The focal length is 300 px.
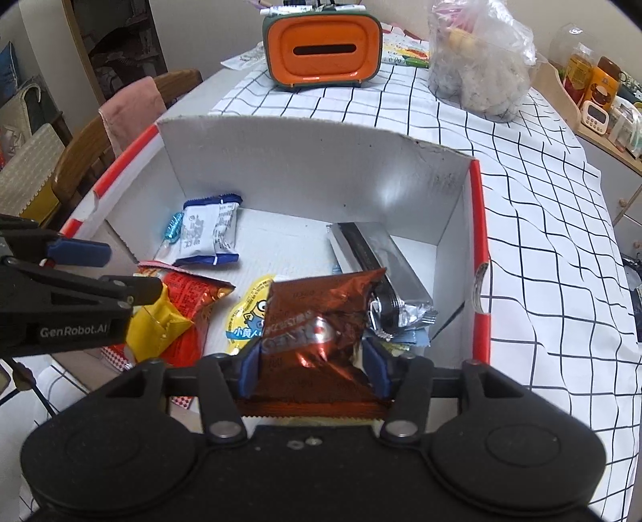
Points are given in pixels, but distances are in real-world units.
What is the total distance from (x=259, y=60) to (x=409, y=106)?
395 millimetres

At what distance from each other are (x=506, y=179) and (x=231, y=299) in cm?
36.1

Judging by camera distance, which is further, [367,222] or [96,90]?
[96,90]

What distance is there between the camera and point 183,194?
0.303 m

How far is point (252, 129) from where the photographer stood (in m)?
0.221

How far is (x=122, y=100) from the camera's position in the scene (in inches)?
18.52

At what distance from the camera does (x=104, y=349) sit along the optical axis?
8.31 inches

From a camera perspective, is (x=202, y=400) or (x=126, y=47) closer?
(x=202, y=400)

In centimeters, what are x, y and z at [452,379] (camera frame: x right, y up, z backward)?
(4.4, -3.4, -8.4)

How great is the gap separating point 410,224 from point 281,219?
0.409ft

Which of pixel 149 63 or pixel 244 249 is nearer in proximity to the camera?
pixel 244 249

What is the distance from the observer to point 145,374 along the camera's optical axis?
7.5 centimetres

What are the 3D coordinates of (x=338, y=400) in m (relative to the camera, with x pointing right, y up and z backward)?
(0.010, -0.053, -0.116)

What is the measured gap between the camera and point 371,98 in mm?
419

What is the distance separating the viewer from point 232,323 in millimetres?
228

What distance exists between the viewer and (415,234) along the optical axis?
265 mm

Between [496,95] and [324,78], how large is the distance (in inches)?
11.57
